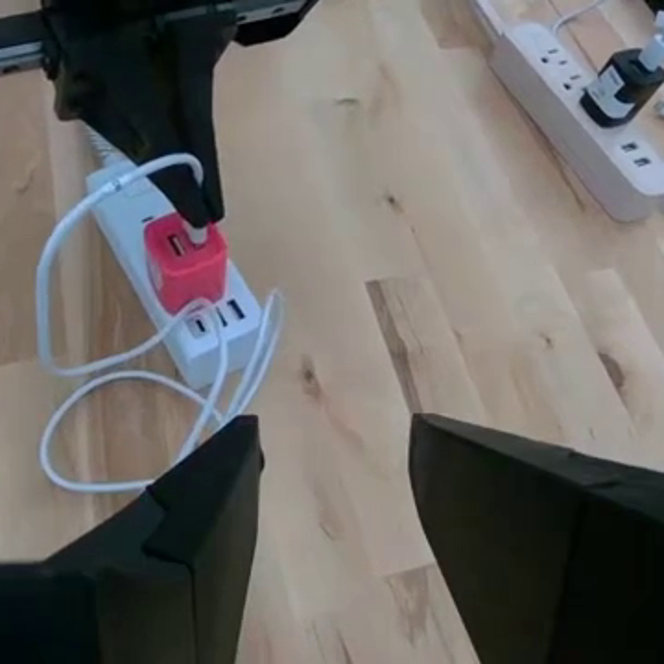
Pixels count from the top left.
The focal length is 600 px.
the 3d offset from hand to the short white power strip near (628, 176) in hand frame
Answer: right by 0.224m, up by 0.016m, forward by 0.314m
How distant is the red charger from the gripper fingertips?
Answer: around 0.181m
